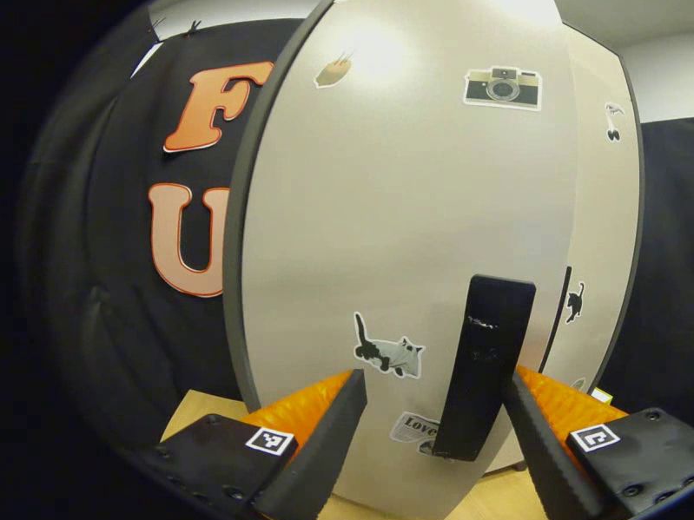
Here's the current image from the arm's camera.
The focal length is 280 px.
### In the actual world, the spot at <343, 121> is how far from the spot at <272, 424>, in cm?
20.4 cm

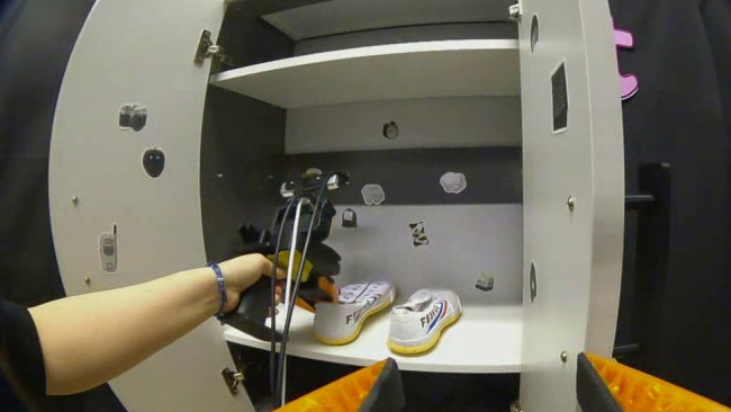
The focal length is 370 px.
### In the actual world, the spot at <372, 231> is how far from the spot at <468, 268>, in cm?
22.0 cm

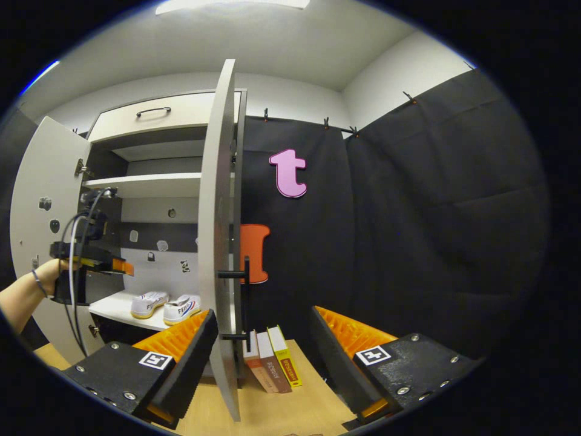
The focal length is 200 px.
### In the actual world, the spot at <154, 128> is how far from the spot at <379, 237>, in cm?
101.9 cm

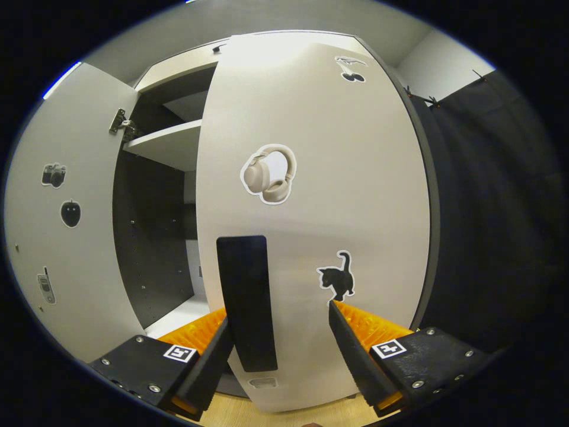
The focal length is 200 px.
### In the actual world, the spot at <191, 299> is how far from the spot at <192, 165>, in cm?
47.4 cm

